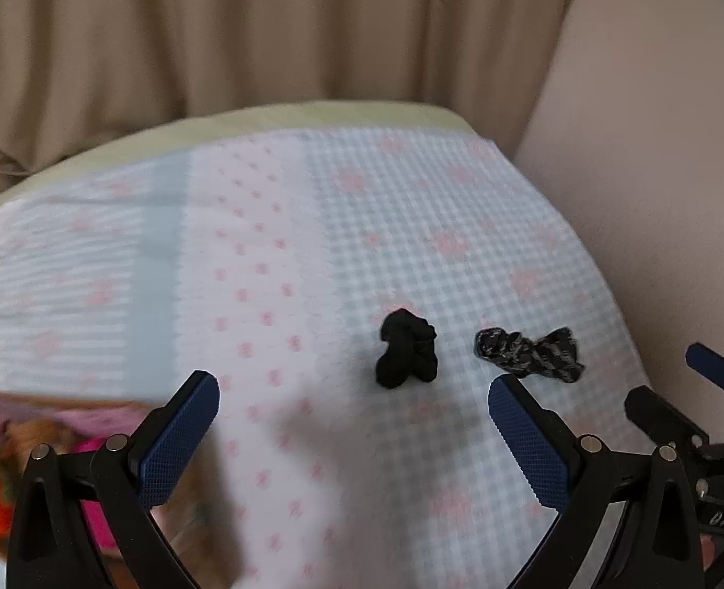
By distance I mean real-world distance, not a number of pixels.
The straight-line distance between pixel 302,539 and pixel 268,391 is 5 in.
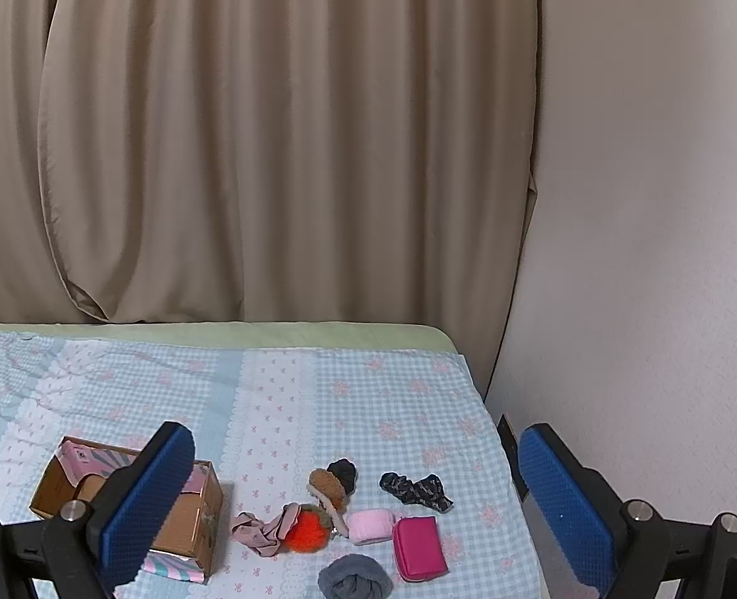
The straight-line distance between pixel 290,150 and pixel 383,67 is 12 in.
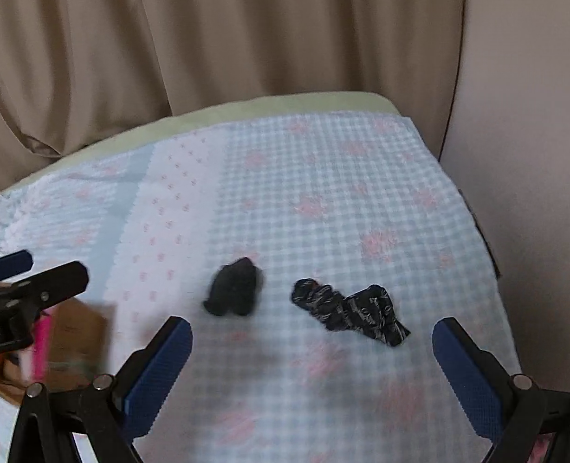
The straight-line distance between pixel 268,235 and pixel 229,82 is 21 in.
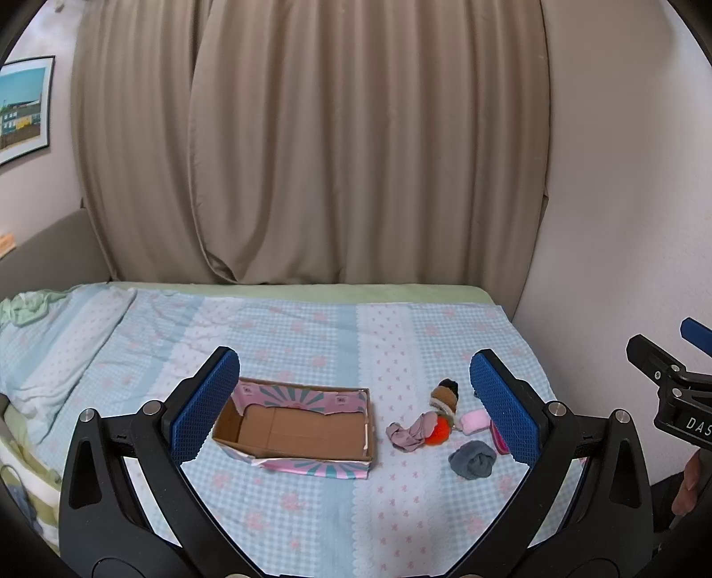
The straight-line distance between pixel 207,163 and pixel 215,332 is 24 in.
